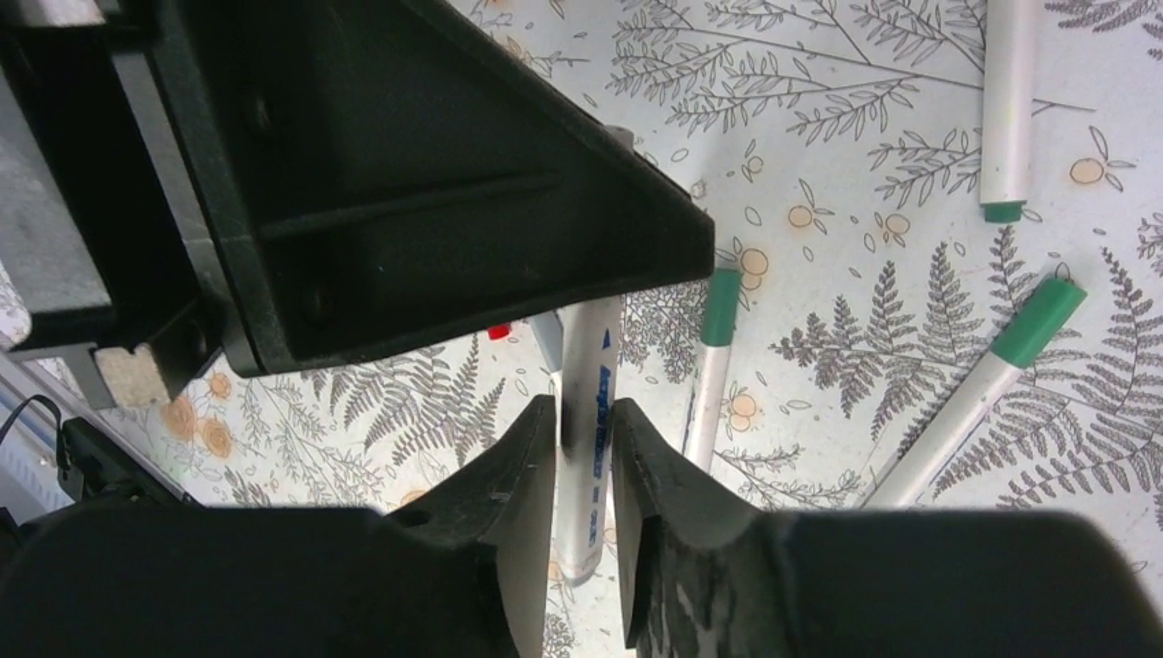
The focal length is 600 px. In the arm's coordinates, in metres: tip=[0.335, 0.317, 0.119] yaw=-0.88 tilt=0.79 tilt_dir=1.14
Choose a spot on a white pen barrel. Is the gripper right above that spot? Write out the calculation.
White pen barrel: pixel (990, 377)
Spot straight below the gripper: (584, 408)
Gap right in the image ≈ 0.106 m
Gap up in the image ≈ -0.007 m, ignoring height (the point only appears above the landing spot because of the viewpoint)
Image right, in the arm's axes = (cos(yaw), sin(yaw)) = (cos(-0.88), sin(-0.88)) = (0.637, -0.771)
Image up, in the arm's axes = (-sin(yaw), cos(yaw)) = (0.771, 0.637)
Move = gap right × image right + gap up × image up = 0.106 × (0.637, -0.771) + (-0.007) × (0.771, 0.637) = (0.062, -0.086) m
New position = tip + move = (0.335, 0.317) + (0.062, -0.086) = (0.397, 0.231) m
Length of the move = √(0.062² + (-0.086)²) = 0.106 m
Lined up (within 0.02 m)? 0.106 ≥ 0.02, so no
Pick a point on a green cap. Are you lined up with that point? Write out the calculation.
Green cap: pixel (1052, 305)
Spot straight below the gripper: (584, 408)
Gap right in the image ≈ 0.121 m
Gap up in the image ≈ 0.019 m
Image right, in the arm's axes = (cos(yaw), sin(yaw)) = (cos(-0.88), sin(-0.88)) = (0.637, -0.771)
Image up, in the arm's axes = (-sin(yaw), cos(yaw)) = (0.771, 0.637)
Move = gap right × image right + gap up × image up = 0.121 × (0.637, -0.771) + 0.019 × (0.771, 0.637) = (0.092, -0.081) m
New position = tip + move = (0.335, 0.317) + (0.092, -0.081) = (0.427, 0.236) m
Length of the move = √(0.092² + (-0.081)²) = 0.123 m
Lined up (within 0.02 m)? 0.123 ≥ 0.02, so no
